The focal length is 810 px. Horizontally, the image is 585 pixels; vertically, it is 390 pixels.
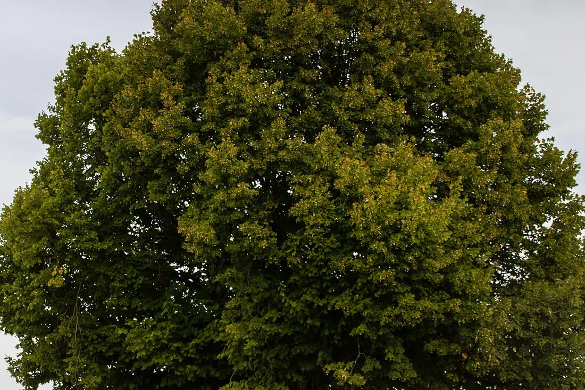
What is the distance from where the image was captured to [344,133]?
15887 mm

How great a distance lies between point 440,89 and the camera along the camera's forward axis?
1696 cm

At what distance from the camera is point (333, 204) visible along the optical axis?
45.3ft

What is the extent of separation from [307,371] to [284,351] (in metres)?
0.89

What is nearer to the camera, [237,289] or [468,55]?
[237,289]

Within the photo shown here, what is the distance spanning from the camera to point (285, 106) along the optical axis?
53.3 feet

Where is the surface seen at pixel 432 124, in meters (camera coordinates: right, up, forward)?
(2.85, 1.44, 17.11)

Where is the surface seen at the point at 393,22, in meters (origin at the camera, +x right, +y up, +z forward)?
(2.02, 3.48, 16.88)

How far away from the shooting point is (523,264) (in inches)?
660

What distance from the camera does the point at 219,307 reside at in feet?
52.6

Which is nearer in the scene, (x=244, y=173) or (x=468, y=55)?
(x=244, y=173)

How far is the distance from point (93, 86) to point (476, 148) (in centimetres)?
821

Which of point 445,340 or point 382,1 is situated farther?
point 382,1

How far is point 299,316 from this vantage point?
14388 millimetres

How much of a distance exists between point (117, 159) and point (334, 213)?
16.4 feet

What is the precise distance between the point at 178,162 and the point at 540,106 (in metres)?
8.28

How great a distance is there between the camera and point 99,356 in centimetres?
1620

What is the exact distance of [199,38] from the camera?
16657 millimetres

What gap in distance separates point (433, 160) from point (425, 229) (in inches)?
130

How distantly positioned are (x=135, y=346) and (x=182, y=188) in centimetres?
327

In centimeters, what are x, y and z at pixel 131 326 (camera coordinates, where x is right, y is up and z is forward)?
(-318, -261, 1561)
